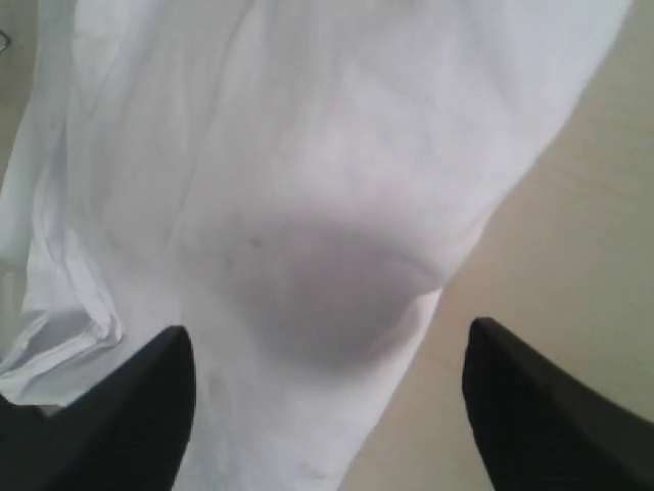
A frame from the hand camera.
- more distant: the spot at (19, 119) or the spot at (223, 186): the spot at (19, 119)
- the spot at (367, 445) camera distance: 19 centimetres
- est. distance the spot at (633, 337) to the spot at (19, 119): 37 centimetres
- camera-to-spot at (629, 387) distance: 13 centimetres
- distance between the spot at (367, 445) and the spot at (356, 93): 13 centimetres
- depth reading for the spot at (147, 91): 23 centimetres
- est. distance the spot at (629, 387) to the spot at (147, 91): 21 centimetres
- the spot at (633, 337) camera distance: 13 centimetres
